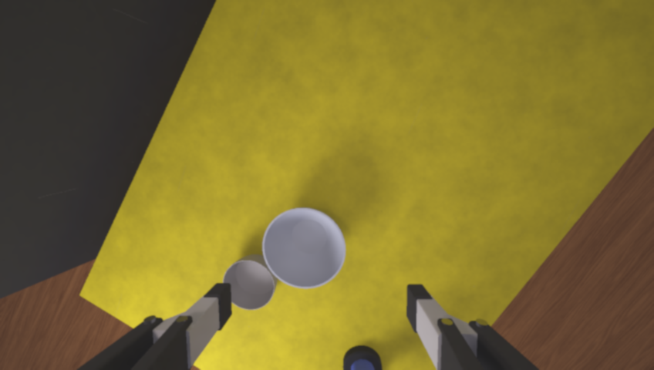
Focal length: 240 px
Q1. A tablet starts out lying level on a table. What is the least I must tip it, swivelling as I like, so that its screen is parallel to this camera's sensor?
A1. About 9 deg

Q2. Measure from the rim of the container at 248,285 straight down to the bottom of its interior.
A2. About 0.045 m

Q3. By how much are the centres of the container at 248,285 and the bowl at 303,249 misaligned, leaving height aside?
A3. About 0.160 m

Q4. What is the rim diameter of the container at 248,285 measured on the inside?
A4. About 0.111 m

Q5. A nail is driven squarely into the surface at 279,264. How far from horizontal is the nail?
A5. About 22 deg

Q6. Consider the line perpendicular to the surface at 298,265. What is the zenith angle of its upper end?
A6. About 55 deg

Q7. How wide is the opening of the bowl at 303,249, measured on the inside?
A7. About 0.155 m

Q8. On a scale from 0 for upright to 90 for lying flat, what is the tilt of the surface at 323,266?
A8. About 32 deg

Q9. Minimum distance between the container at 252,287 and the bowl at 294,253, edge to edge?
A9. About 0.029 m

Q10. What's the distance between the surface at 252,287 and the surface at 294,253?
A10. About 0.141 m

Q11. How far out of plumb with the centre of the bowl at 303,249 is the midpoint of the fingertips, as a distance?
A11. About 0.114 m

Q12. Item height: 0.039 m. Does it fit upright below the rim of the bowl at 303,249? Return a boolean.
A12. True

